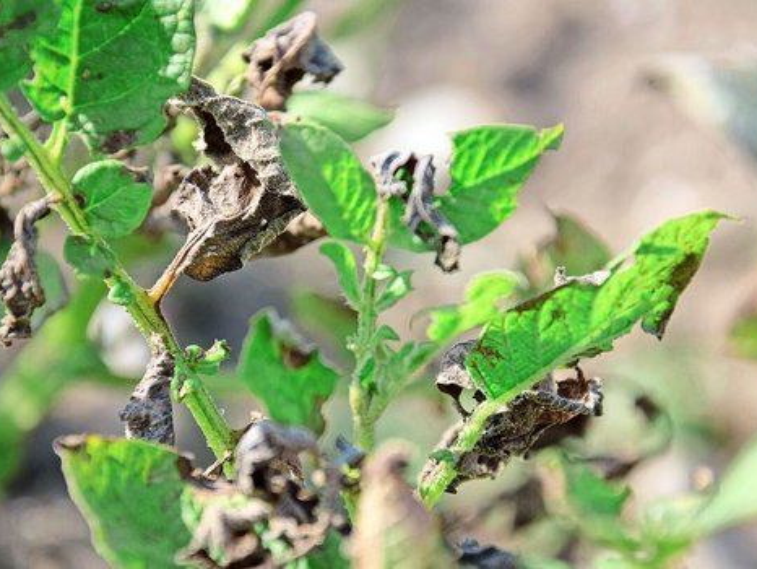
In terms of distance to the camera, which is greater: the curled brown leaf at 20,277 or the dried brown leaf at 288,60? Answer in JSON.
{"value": "dried brown leaf"}
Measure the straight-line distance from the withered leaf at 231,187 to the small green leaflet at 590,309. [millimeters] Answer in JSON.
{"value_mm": 73}
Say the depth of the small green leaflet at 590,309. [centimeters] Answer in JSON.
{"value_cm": 43.4}
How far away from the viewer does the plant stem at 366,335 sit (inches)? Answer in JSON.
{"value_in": 17.8}
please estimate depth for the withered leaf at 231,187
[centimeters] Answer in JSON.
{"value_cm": 44.4}
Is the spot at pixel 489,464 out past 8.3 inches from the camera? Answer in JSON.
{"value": true}
